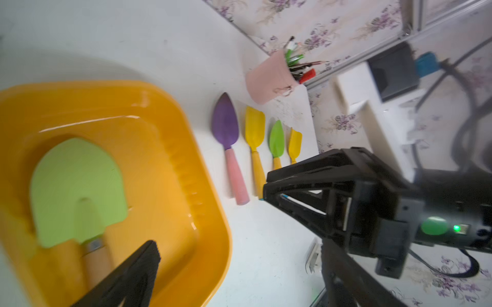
If the fingers spread to 20 centimeters, is the pink pen cup seen at [270, 81] narrow enough for them?
A) No
B) Yes
B)

Along the camera's axes, how far is it from the pink handle seen at [236, 179] to the purple shovel seen at [224, 119] in each of left/right, up/down and forward/back?
A) left: 2.6 centimeters, up: 11.2 centimeters, forward: 3.3 centimeters
B) right: 2.6 centimeters, down: 11.2 centimeters, forward: 3.3 centimeters
C) left: 2.6 centimeters, down: 11.2 centimeters, forward: 3.3 centimeters
D) right: 2.6 centimeters, up: 11.2 centimeters, forward: 3.3 centimeters
A)

